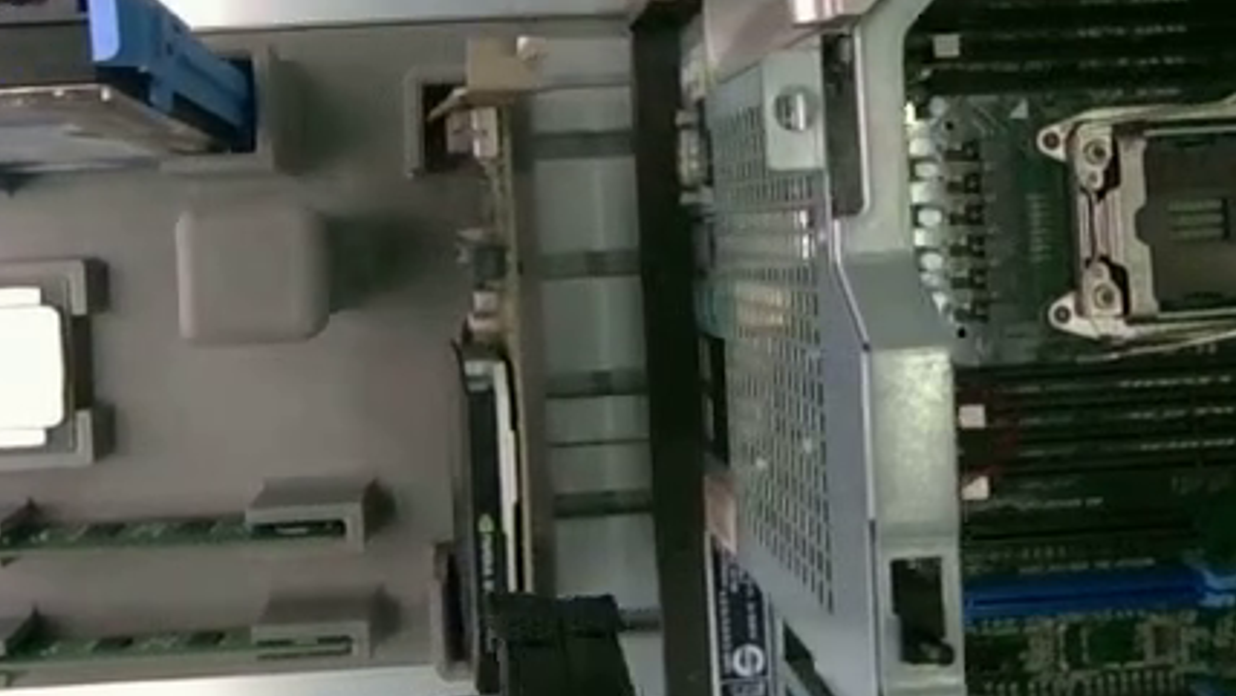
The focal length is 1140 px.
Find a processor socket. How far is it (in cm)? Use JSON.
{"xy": [1199, 197], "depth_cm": 36.4}
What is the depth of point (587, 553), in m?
0.379
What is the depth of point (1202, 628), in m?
0.364
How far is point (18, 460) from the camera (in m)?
0.354
